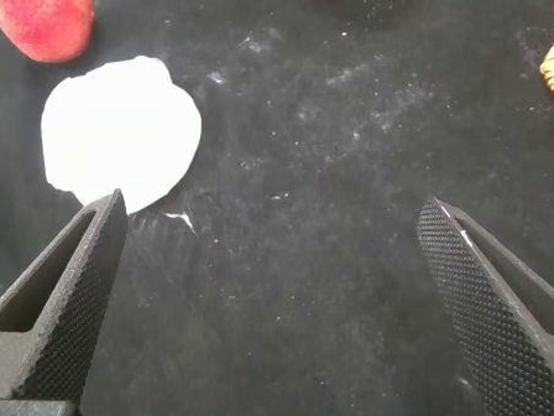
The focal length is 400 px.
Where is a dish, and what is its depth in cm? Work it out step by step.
Location: (121, 134)
Edge pixels: (44, 167), (196, 108)
Span in pixels = sqrt((196 - 44)^2 + (167 - 108)^2) = 163 px
Physical span: about 10.8 cm
Depth = focal length * physical span / span in pixels = 400 * 10.8 / 163 = 26.5 cm
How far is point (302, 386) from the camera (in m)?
0.201
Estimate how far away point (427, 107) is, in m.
0.228
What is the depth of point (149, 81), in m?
0.254
